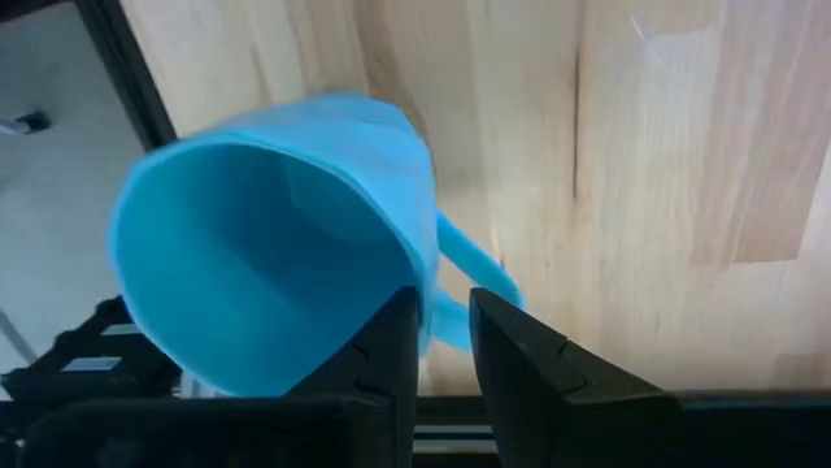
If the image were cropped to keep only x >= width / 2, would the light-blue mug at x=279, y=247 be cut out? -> yes
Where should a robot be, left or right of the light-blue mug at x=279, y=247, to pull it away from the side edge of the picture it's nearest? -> right
